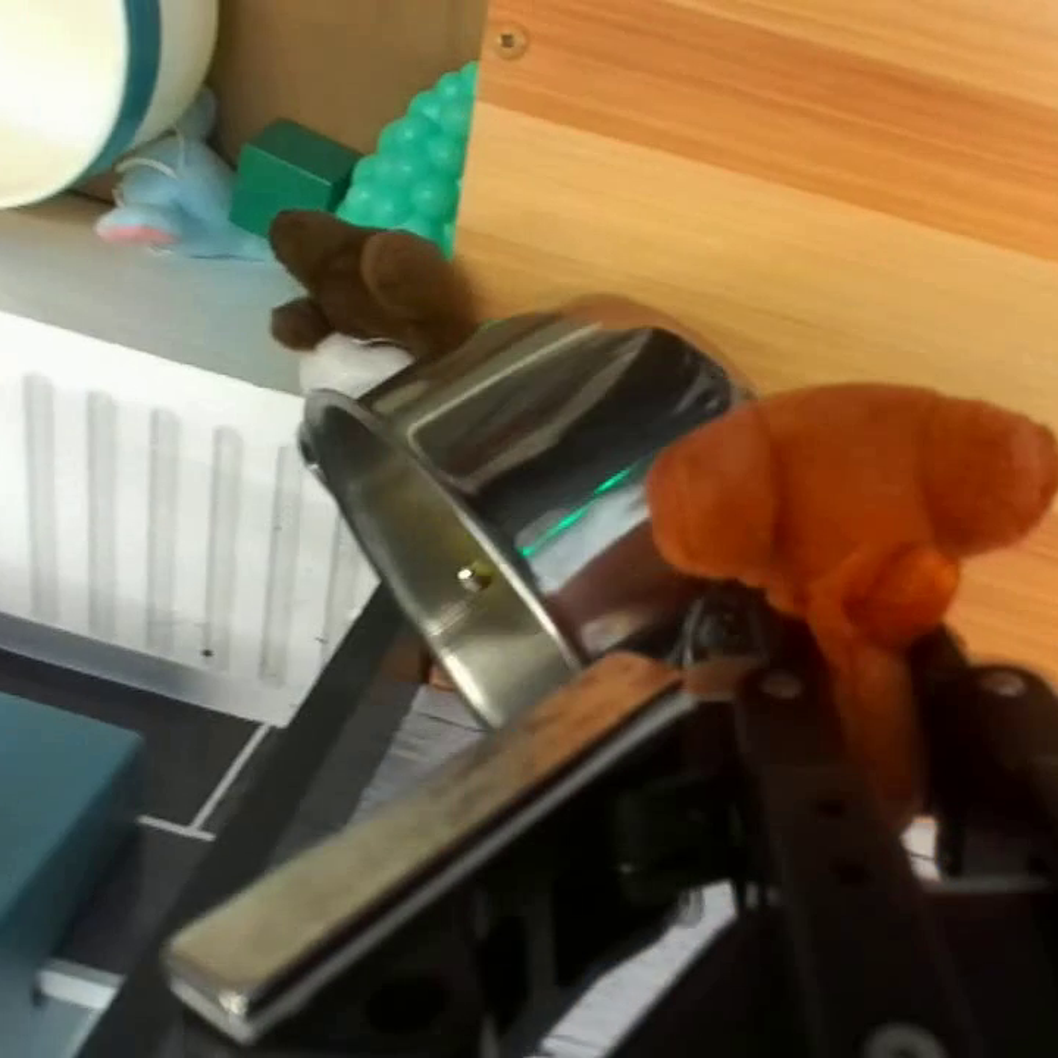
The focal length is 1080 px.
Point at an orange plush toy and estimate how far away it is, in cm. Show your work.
Position in the image: (829, 497)
Edge pixels: (648, 478), (946, 610)
Apparent size = sqrt((946 - 648)**2 + (610 - 478)**2) = 326 px
Real size ~ 4.4 cm
Distance = focal length * real size / apparent size = 1080 * 4.4 / 326 = 14.6 cm
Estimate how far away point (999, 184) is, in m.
0.262
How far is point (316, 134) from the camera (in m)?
0.354
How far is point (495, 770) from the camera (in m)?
0.108
